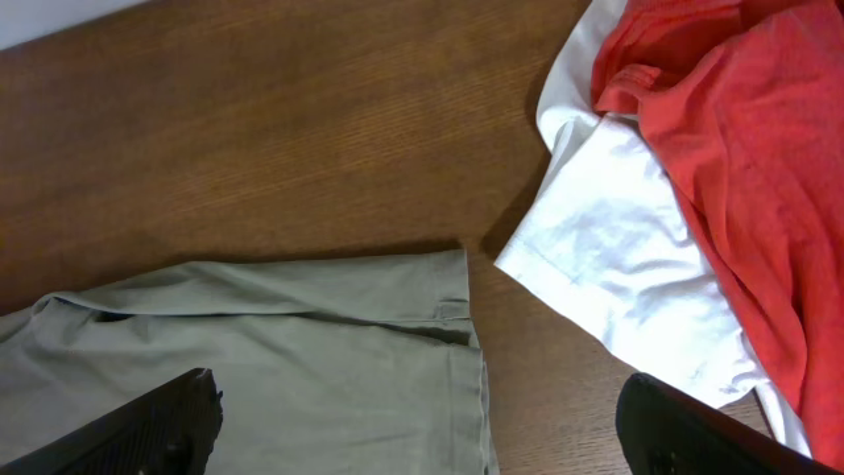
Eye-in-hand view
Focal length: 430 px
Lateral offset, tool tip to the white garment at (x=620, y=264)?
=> 11.0 centimetres to the right
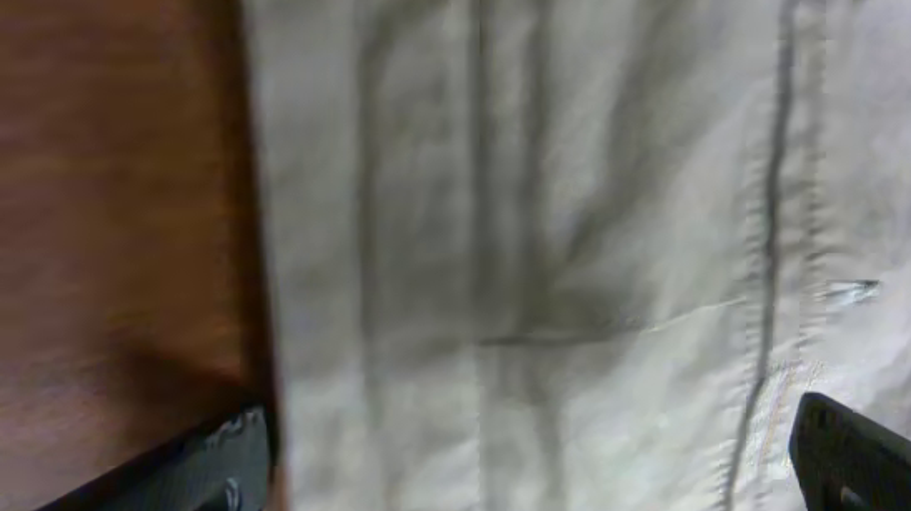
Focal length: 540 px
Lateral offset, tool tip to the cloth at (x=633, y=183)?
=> 2.4 centimetres to the right
